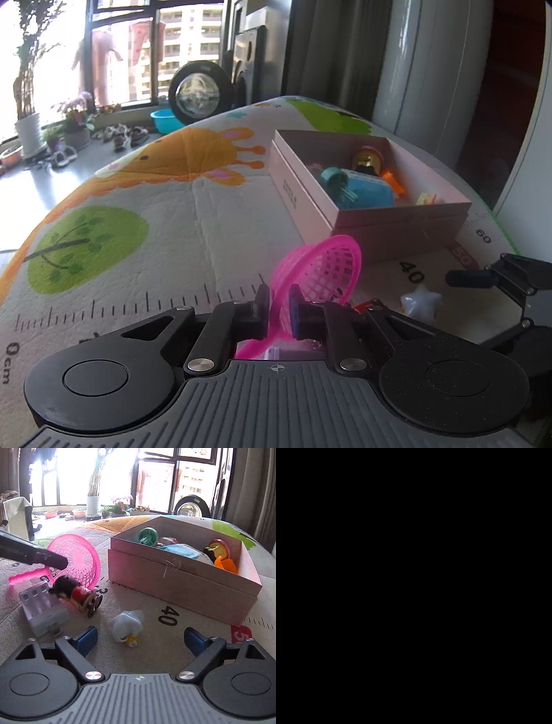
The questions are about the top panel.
<question>What's farther from the viewpoint: the spot at 415,296 or the play mat located at 137,248?</question>
<answer>The play mat located at 137,248.</answer>
<question>does the spot at 172,80 sit closer to the lens than the pink box located at 365,220 does
Reply YES or NO.</question>
<answer>NO.</answer>
<question>The spot at 95,218 closer than 55 centimeters to the lens? Reply YES or NO.</question>
<answer>YES.</answer>
<question>I need to know: is the spot at 237,68 over 200 centimeters from the camera? Reply YES or NO.</question>
<answer>NO.</answer>
